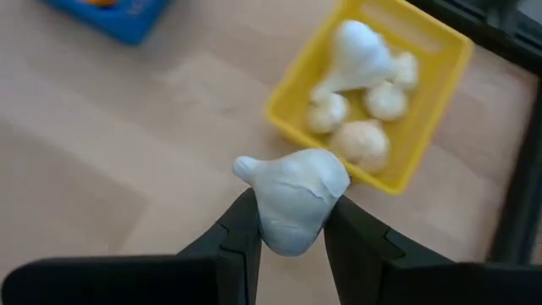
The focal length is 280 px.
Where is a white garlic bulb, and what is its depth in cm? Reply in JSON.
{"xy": [328, 111], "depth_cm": 22.9}
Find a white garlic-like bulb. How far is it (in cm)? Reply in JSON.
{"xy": [386, 102], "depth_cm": 23.7}
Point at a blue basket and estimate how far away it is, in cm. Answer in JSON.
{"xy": [127, 20], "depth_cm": 21.4}
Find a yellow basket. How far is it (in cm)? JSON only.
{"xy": [415, 33], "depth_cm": 23.9}
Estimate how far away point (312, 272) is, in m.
0.227
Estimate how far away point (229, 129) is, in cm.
25.1
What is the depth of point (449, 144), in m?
0.265
